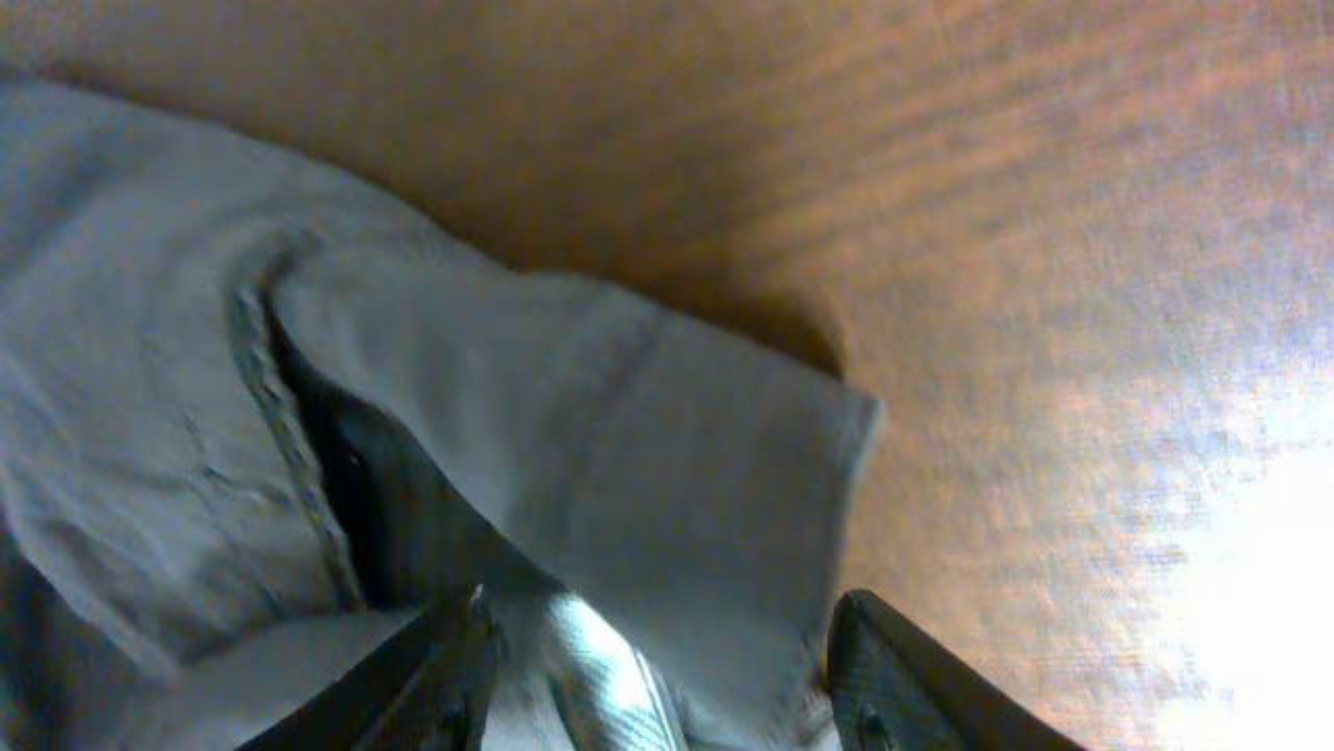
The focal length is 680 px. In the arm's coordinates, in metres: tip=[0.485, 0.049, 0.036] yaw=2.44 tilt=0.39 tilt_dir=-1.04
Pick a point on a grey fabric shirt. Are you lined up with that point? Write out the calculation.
Grey fabric shirt: pixel (636, 441)
Going straight down, the gripper lands at: (698, 560)
Offset right in the image ≈ -0.013 m
Offset up in the image ≈ 0.017 m
Image right, in the arm's axes = (cos(yaw), sin(yaw)) = (cos(2.44), sin(2.44)) = (-0.764, 0.645)
Image up, in the arm's axes = (-sin(yaw), cos(yaw)) = (-0.645, -0.764)
Move = offset right × image right + offset up × image up = -0.013 × (-0.764, 0.645) + 0.017 × (-0.645, -0.764) = (-0.001, -0.021) m
Goal = tip + move = (0.485, 0.049) + (-0.001, -0.021) = (0.484, 0.028) m
Distance to move = √((-0.001)² + (-0.021)²) = 0.021 m
Lined up (within 0.02 m)? 0.021 ≥ 0.02, so no
